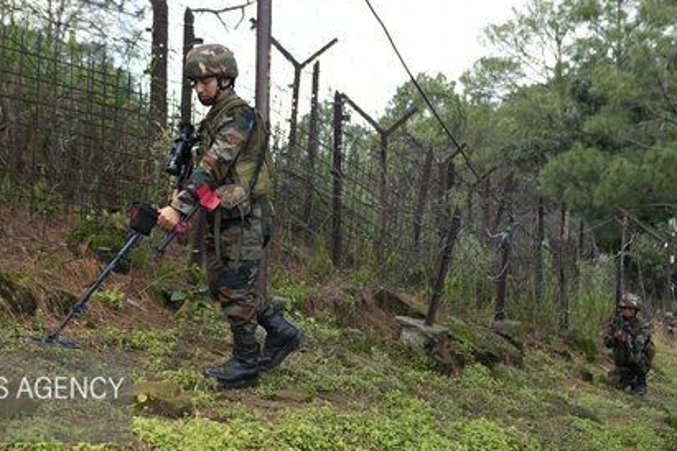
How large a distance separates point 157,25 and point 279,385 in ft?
12.6

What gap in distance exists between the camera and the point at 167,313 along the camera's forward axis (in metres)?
5.90

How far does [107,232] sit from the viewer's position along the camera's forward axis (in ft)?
20.5

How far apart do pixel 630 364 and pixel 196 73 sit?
6.00m

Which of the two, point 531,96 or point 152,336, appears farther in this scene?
point 531,96

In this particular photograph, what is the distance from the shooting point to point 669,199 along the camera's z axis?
21970 millimetres

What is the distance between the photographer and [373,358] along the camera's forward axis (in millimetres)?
5896

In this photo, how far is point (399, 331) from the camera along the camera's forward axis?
7.06m

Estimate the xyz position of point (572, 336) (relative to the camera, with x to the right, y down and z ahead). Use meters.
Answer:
(2.80, 1.33, 10.83)

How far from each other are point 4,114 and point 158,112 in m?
1.37

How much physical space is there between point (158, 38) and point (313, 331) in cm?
280

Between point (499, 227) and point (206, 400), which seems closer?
point (206, 400)

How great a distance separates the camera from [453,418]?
467 centimetres

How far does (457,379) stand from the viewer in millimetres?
6070

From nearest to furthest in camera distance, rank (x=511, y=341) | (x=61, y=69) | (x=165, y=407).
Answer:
1. (x=165, y=407)
2. (x=61, y=69)
3. (x=511, y=341)

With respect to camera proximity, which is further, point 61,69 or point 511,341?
point 511,341

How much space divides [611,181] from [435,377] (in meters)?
16.8

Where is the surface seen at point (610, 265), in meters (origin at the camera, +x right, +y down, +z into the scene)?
(4.84, 0.71, 16.09)

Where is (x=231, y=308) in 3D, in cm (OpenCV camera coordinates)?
(-52, 40, 425)

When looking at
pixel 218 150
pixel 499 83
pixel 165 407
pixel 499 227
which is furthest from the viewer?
pixel 499 83

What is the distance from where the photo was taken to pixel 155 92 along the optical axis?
7.22m

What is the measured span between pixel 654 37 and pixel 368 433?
21.6 m

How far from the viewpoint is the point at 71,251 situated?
20.0 feet
